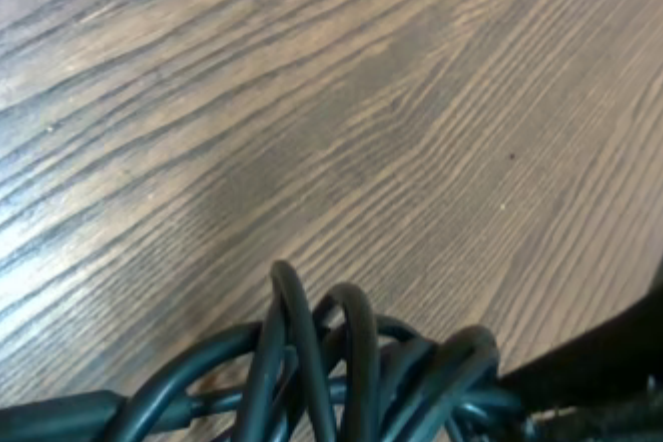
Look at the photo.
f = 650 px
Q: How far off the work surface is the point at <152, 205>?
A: about 0.0 centimetres
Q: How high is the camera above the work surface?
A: about 18.5 centimetres
